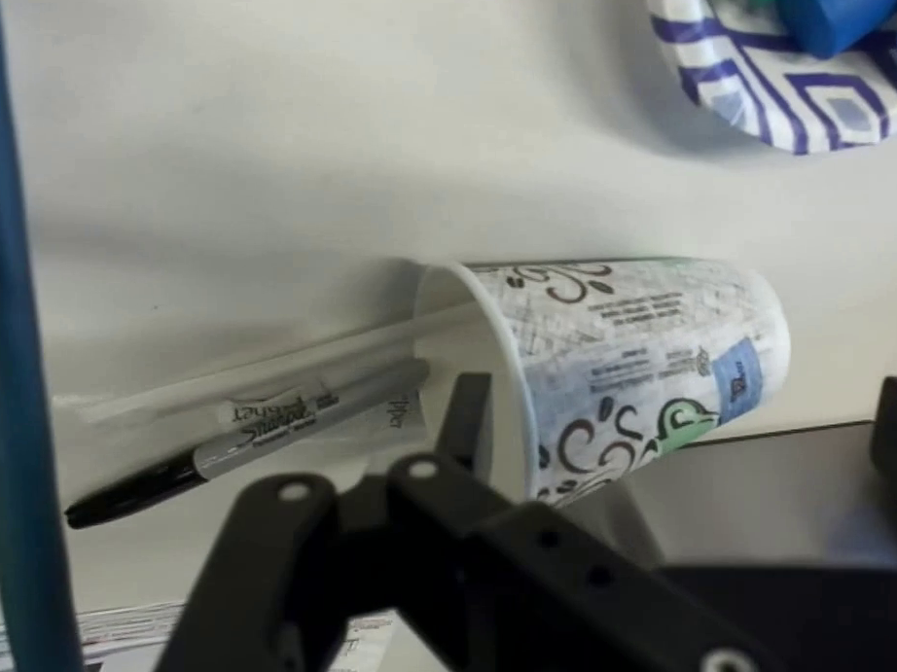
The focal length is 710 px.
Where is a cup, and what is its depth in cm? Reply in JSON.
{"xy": [630, 349], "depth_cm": 21.5}
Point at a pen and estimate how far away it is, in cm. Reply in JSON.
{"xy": [233, 449], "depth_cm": 25.0}
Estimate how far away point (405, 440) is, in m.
0.292
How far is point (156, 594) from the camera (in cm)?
30.3
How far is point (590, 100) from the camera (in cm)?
22.3
